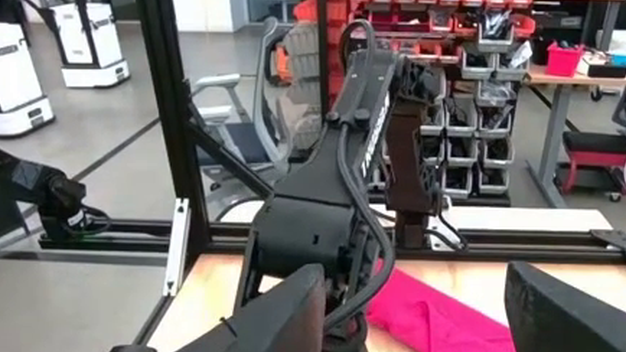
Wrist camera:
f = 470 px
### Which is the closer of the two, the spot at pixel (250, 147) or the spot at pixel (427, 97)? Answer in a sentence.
Weighing the spot at pixel (250, 147) against the spot at pixel (427, 97) for camera distance, the nearer is the spot at pixel (427, 97).

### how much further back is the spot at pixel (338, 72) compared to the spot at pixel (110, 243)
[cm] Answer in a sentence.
The extra depth of the spot at pixel (338, 72) over the spot at pixel (110, 243) is 181 cm.

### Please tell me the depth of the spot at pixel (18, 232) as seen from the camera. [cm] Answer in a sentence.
Seen from the camera, the spot at pixel (18, 232) lies at a depth of 251 cm.

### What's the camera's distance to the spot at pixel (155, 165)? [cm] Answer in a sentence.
Relative to the camera, the spot at pixel (155, 165) sits at a depth of 319 cm.

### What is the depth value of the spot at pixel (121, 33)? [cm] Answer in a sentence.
The camera is separated from the spot at pixel (121, 33) by 541 cm.

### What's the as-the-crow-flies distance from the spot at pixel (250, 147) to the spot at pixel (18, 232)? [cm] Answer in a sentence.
The vector from the spot at pixel (250, 147) to the spot at pixel (18, 232) has a length of 126 cm.

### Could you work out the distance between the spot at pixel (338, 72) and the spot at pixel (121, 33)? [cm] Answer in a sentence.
The distance of the spot at pixel (338, 72) from the spot at pixel (121, 33) is about 366 cm.

